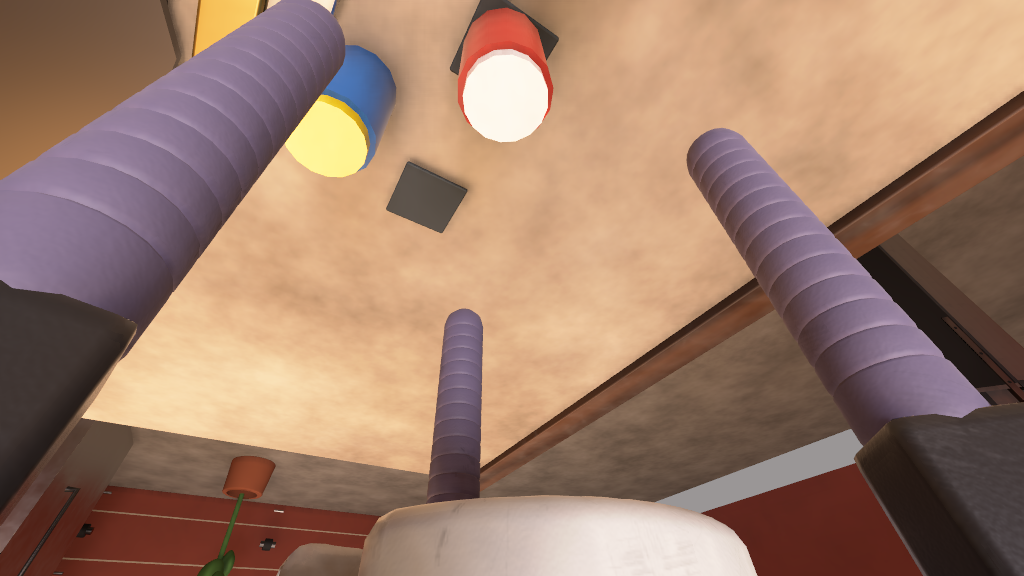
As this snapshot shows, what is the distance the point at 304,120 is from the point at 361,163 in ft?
0.10

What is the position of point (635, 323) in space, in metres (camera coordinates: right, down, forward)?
(0.126, 0.036, 0.409)

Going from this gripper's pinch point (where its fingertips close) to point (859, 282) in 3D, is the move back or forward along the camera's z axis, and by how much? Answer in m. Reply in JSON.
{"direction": "back", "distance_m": 0.064}

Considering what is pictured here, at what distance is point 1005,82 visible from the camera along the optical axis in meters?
0.25

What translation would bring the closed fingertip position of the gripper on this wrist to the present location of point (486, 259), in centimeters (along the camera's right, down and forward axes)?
(-1.9, 0.9, 20.1)

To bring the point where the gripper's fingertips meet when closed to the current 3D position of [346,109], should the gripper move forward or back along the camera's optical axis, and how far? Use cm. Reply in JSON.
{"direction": "forward", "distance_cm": 4.4}

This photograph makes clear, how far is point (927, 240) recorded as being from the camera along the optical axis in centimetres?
162.4

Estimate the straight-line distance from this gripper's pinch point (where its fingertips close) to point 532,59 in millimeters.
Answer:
75

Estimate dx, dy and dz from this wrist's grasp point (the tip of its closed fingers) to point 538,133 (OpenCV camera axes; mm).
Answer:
(20, -67, 123)

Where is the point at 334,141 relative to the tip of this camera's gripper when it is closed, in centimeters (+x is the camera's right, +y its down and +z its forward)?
(-8.0, -3.6, 5.2)

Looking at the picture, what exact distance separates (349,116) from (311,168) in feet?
0.12

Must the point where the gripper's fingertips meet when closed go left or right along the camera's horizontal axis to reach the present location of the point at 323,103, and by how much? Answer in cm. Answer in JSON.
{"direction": "left", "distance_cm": 8.0}

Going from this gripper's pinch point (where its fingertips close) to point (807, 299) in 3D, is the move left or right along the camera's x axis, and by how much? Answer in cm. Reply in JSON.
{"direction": "right", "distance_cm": 5.9}

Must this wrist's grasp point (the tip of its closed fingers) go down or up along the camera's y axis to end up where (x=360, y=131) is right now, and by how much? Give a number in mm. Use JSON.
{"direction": "up", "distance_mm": 39}

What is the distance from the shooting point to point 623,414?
2.67 metres

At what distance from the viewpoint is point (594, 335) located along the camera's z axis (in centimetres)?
42.1

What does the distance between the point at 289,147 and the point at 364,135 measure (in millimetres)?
37

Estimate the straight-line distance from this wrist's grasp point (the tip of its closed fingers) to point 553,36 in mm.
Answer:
131

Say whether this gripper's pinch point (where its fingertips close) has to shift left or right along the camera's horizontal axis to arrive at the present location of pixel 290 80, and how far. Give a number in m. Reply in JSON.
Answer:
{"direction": "left", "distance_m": 0.036}

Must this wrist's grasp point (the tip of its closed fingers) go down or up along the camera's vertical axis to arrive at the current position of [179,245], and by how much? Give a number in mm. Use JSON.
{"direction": "down", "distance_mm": 28}
